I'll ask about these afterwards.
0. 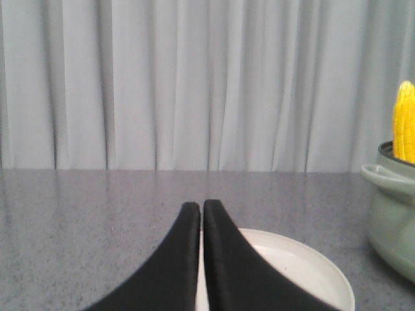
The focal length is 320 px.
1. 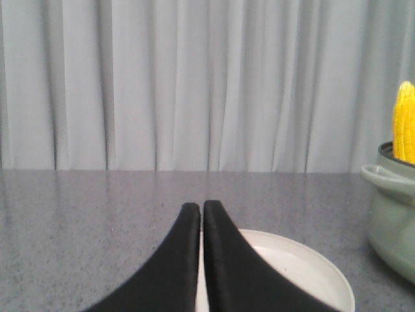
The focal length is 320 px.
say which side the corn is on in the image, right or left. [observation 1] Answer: right
